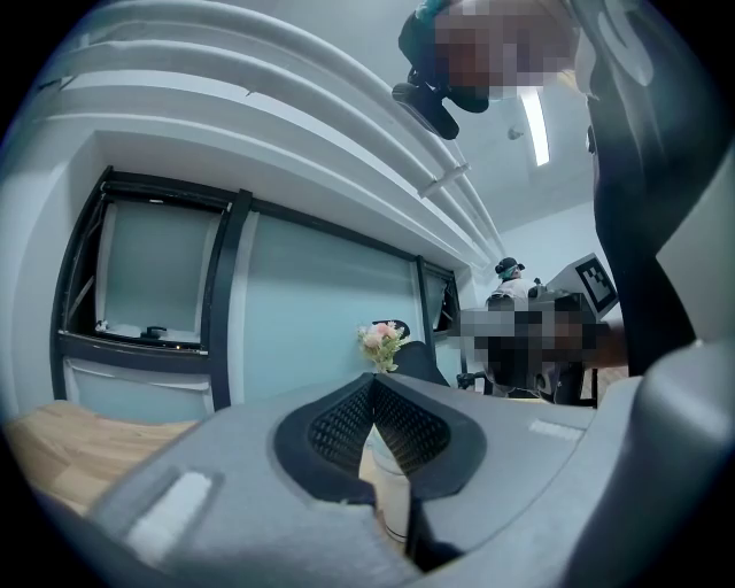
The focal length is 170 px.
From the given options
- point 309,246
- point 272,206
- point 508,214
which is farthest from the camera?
point 508,214

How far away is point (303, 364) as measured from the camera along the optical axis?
0.928 meters

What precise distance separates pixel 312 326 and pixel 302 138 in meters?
1.079

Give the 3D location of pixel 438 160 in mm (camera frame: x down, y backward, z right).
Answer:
(-839, -882, 433)

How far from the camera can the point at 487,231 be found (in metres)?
1.749

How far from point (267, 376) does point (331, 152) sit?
1.294m

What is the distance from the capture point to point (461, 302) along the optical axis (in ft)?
7.583

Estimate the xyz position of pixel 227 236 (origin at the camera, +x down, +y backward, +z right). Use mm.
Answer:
(-286, -690, -690)

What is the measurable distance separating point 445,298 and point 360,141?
2.224 meters

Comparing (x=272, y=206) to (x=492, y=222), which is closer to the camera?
(x=272, y=206)

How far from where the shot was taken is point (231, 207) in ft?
2.368

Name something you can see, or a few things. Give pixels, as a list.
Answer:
- cup (395, 495)

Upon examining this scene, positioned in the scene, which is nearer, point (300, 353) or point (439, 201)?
point (300, 353)

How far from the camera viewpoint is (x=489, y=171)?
6.796 feet

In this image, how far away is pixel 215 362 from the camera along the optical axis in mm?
562

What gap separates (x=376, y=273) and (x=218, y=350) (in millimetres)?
1202

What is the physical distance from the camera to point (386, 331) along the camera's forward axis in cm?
57.8

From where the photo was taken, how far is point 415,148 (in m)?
1.742
